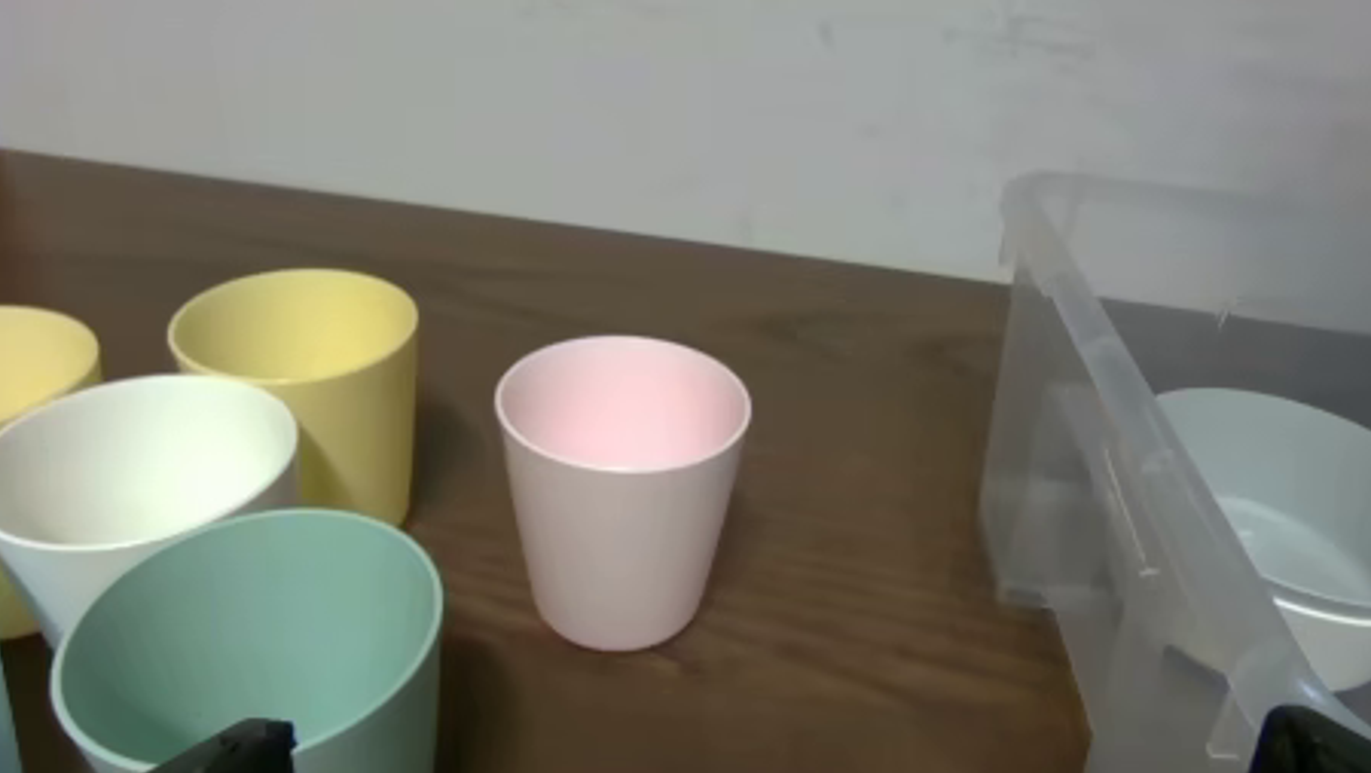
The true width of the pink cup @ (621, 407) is 0.063 m.
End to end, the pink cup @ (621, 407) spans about 0.103 m.
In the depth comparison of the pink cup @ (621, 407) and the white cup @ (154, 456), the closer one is the white cup.
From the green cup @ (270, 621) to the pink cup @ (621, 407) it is 0.131 m.
